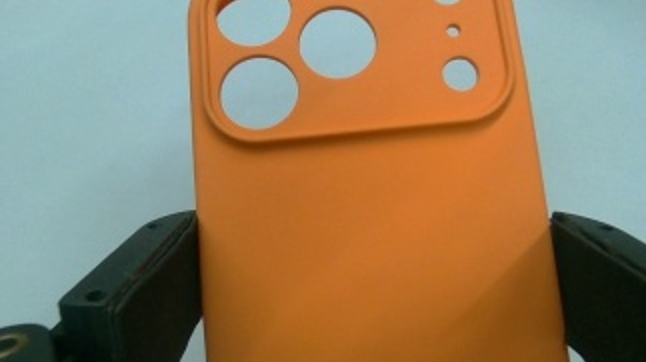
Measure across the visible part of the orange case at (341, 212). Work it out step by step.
Actual size ≈ 6.7 cm
Edge pixels: (200, 222), (543, 199)
Size in pixels = √((543 - 200)² + (222 - 199)²) = 344 px
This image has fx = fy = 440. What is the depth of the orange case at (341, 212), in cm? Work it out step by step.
Depth = focal length · actual size / size in pixels = 440 · 6.7 / 344 = 8.6 cm
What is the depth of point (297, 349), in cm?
8.2
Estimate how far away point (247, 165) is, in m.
0.085
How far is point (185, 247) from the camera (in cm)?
8.2
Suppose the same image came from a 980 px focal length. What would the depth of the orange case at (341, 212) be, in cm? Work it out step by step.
Depth = focal length · actual size / size in pixels = 980 · 6.7 / 344 = 19.1 cm
